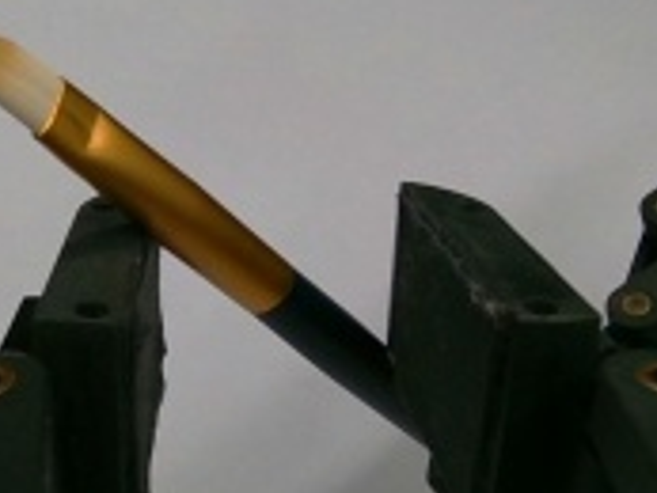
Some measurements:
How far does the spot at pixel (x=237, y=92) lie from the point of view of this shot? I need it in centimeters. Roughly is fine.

35 centimeters

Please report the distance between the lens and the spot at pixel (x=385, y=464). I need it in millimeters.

225 millimeters

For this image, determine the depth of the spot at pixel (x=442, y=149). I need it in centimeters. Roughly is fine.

35 centimeters

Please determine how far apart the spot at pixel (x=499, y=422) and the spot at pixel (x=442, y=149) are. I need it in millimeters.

270 millimeters

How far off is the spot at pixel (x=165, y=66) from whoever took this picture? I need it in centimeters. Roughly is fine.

36 centimeters

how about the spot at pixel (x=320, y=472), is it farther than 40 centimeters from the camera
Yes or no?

No

